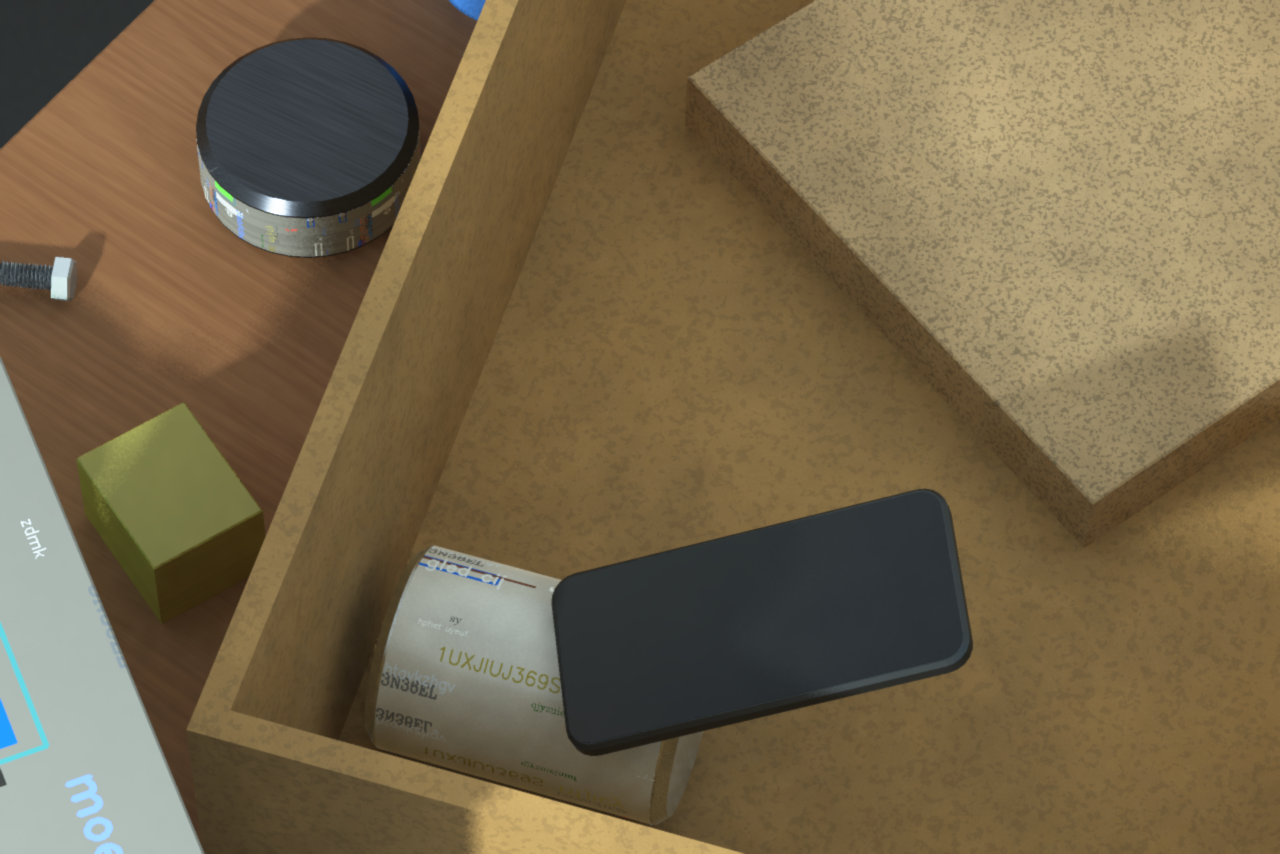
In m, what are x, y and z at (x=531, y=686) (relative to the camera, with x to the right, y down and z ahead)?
(-0.037, 0.089, 1.584)

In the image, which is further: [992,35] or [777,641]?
[992,35]

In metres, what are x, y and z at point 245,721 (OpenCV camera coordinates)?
(-0.125, 0.093, 1.462)

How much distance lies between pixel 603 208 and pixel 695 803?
0.854 ft

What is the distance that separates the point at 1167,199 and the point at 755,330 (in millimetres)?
163

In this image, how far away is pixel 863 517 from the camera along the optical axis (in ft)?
5.146

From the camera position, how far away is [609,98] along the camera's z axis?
5.924 feet

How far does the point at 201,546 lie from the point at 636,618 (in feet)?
0.572

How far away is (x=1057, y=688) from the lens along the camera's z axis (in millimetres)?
1666

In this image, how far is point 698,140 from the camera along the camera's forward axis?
1795 mm

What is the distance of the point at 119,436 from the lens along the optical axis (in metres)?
1.674

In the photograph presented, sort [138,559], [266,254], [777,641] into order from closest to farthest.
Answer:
[777,641] < [138,559] < [266,254]

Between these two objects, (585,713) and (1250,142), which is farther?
(1250,142)

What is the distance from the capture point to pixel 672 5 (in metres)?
1.831

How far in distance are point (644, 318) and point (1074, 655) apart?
0.213 meters

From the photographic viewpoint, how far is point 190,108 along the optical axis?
5.916ft

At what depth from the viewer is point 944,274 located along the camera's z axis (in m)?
1.724
